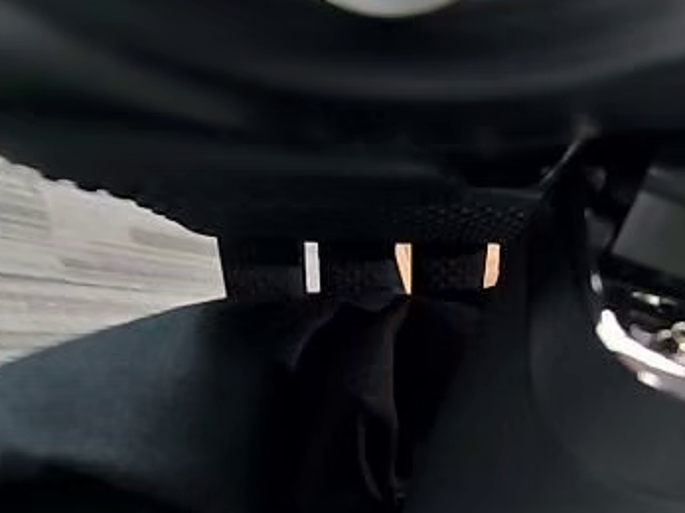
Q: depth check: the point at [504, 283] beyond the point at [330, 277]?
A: No.
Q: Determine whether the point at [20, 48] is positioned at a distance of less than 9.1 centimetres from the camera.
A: Yes.
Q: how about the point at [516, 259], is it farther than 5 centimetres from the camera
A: Yes.
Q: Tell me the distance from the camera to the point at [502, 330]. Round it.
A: 7 centimetres.
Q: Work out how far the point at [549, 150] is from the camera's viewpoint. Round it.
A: 6 centimetres.
